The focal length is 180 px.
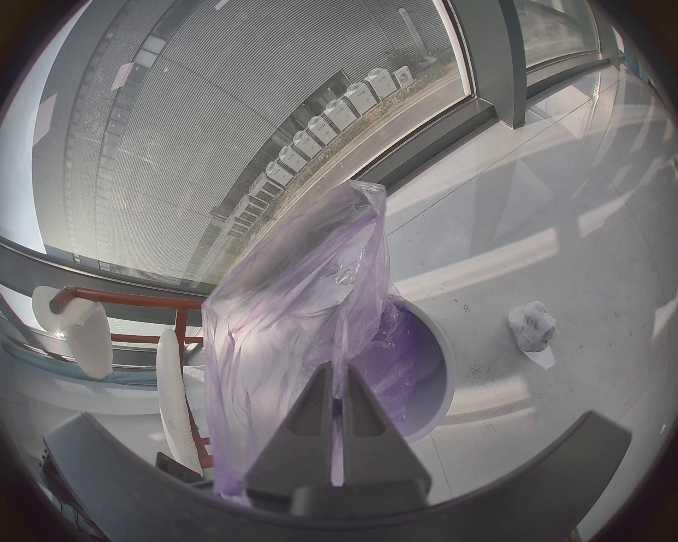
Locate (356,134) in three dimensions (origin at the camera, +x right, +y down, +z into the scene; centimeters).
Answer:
(5.5, -37.5, 43.8)

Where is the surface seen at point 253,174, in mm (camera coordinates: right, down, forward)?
(-229, -263, 444)

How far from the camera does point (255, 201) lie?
520mm

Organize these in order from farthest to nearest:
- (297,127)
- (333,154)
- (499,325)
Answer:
(333,154)
(297,127)
(499,325)

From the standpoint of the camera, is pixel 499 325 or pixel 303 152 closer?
pixel 499 325

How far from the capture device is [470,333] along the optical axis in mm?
339

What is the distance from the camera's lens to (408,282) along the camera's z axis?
0.452m

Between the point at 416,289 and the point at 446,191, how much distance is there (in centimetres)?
28.0

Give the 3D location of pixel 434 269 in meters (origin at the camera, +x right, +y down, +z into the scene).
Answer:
(0.239, -0.003, 0.418)

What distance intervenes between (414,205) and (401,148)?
0.190 m

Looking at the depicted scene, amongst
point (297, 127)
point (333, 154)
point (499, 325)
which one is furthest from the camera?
point (333, 154)

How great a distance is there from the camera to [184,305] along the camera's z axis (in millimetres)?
381

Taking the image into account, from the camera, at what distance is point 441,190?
438mm

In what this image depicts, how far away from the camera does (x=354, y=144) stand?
463mm

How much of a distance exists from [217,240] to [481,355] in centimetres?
84.2

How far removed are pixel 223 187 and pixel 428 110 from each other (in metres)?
0.633

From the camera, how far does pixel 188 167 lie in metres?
0.347

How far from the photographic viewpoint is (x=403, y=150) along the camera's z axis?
18.67 inches

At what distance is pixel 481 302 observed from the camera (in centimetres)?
33.9

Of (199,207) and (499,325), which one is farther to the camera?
(199,207)

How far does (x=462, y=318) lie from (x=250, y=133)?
2.134ft

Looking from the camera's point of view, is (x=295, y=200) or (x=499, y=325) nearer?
(x=499, y=325)

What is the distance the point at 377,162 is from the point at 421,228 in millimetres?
255
